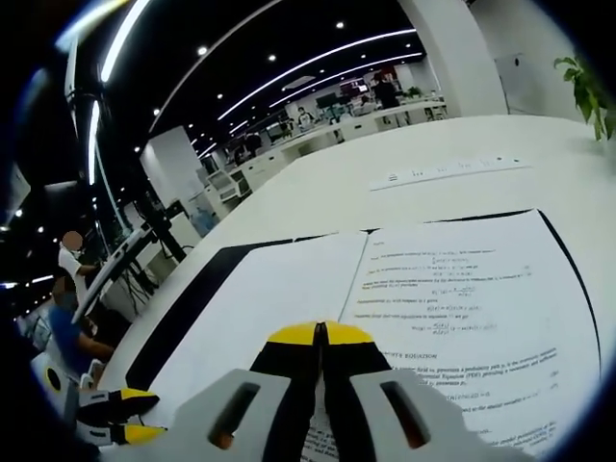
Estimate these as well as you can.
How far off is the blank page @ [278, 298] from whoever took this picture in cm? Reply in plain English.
It's roughly 17.9cm from the lens.

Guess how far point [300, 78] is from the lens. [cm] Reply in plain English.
I'd estimate 457.3cm.

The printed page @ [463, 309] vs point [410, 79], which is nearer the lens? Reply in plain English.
The printed page @ [463, 309] is in front.

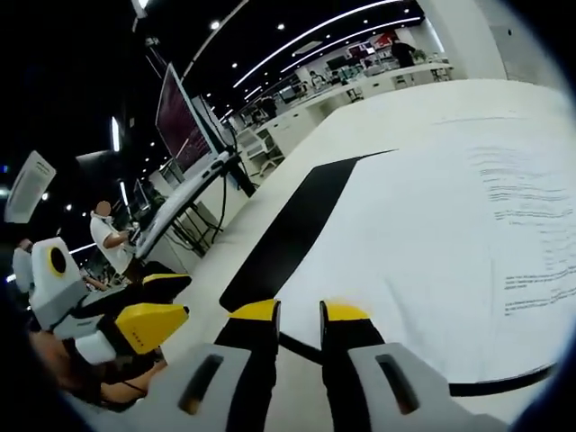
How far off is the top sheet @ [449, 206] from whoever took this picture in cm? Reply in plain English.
It's roughly 13.9cm from the lens.

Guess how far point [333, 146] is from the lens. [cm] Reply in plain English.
I'd estimate 44.2cm.

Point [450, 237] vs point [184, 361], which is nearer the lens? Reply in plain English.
Point [450, 237] is in front.

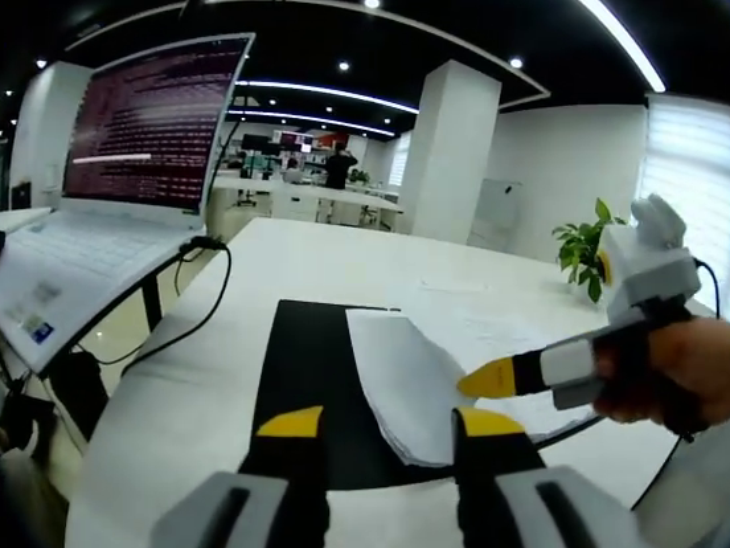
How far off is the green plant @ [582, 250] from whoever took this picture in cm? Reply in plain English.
It's roughly 74.9cm from the lens.

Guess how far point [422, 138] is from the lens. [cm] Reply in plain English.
I'd estimate 287.4cm.

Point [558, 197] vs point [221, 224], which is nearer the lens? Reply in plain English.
Point [558, 197] is in front.

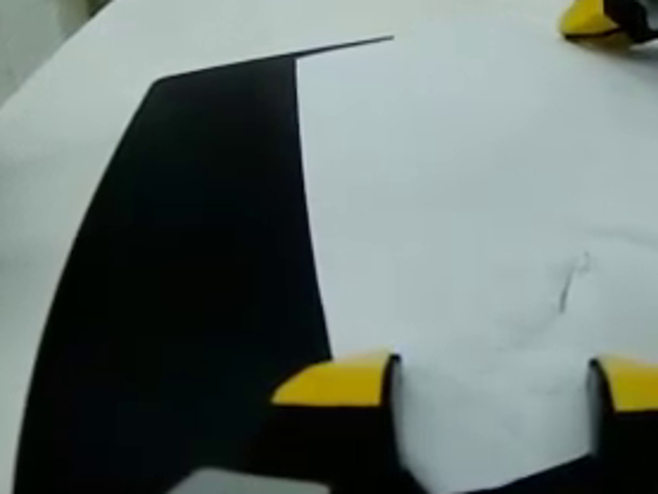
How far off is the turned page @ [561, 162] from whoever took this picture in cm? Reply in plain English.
It's roughly 18.0cm from the lens.

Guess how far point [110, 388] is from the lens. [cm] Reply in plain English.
I'd estimate 14.5cm.

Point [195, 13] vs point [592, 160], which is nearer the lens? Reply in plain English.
Point [592, 160] is in front.

